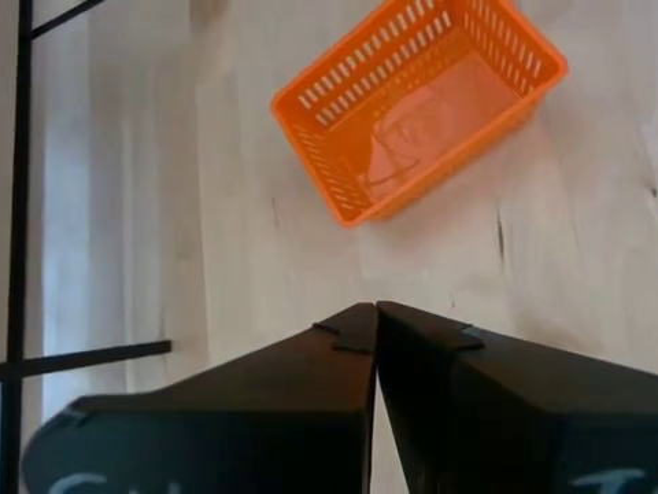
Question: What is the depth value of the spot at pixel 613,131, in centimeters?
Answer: 30.7

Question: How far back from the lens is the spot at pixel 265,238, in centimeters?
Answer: 38.8

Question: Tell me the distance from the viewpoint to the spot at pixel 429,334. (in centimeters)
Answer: 7.3

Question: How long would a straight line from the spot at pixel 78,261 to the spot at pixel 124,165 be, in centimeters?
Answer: 11.1

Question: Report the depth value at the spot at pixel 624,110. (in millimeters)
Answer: 307

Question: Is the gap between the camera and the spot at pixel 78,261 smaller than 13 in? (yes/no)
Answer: No.

